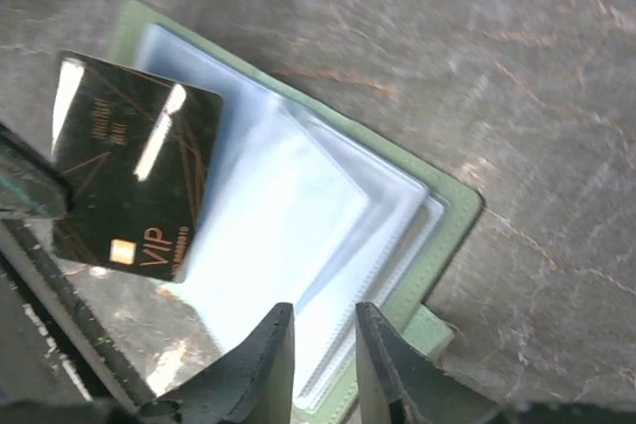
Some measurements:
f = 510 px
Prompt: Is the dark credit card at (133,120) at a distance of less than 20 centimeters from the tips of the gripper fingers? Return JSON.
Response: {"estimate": true}

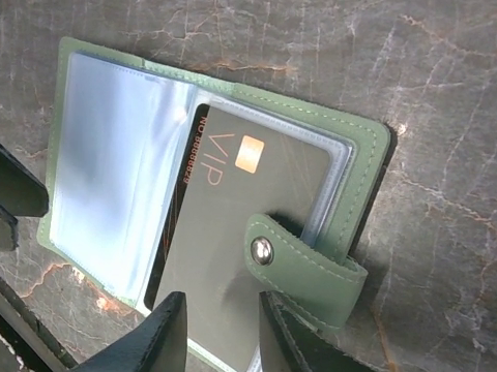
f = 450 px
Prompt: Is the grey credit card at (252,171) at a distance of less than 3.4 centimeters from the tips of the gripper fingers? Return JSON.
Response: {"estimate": false}

